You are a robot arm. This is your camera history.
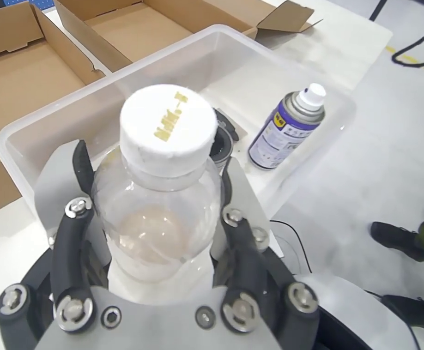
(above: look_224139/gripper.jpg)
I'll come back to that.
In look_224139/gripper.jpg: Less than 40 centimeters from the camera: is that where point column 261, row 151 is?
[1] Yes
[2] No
1
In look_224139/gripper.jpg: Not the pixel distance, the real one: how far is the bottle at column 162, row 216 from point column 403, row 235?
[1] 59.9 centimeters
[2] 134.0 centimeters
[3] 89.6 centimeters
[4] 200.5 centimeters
2
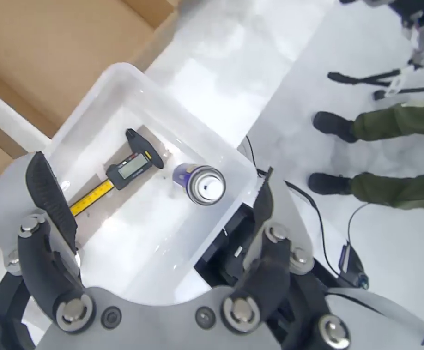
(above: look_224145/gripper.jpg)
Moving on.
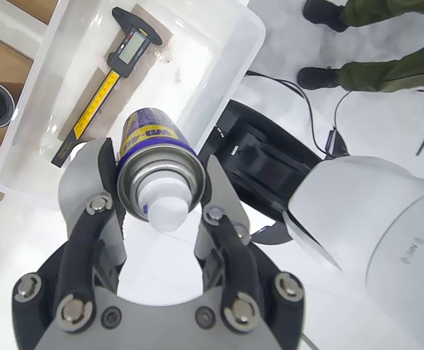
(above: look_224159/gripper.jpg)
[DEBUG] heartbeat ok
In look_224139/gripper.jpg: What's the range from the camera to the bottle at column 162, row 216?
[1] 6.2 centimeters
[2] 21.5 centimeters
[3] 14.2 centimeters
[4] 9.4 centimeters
4
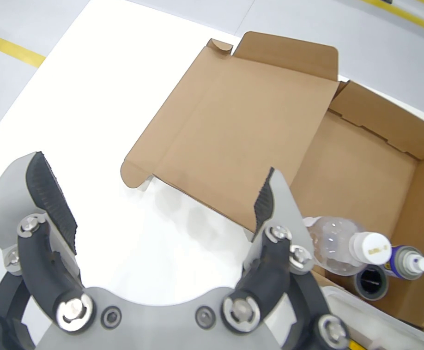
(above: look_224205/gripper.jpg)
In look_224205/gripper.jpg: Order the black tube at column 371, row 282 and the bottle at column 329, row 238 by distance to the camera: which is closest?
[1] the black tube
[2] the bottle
2
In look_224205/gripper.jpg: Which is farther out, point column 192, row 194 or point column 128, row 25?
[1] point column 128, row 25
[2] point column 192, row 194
1
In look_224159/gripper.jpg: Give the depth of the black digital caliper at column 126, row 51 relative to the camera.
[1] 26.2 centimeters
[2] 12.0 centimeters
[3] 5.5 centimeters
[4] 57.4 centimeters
1
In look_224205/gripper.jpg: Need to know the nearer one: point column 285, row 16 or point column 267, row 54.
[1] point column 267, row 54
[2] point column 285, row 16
1
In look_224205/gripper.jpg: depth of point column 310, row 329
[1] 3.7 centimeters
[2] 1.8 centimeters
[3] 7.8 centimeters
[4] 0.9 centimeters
3
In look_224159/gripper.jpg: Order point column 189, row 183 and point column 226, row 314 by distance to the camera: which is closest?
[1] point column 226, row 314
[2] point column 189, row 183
1
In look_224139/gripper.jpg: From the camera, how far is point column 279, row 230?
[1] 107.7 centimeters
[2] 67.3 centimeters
1
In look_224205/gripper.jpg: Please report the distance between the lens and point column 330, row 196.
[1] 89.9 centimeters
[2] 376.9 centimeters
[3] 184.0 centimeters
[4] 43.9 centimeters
4
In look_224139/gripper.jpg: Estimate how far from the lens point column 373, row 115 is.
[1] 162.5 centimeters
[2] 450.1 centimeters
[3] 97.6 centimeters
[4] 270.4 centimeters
1
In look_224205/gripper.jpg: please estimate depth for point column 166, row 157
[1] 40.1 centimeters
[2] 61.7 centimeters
1
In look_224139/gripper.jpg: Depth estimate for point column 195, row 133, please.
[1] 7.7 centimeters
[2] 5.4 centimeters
1
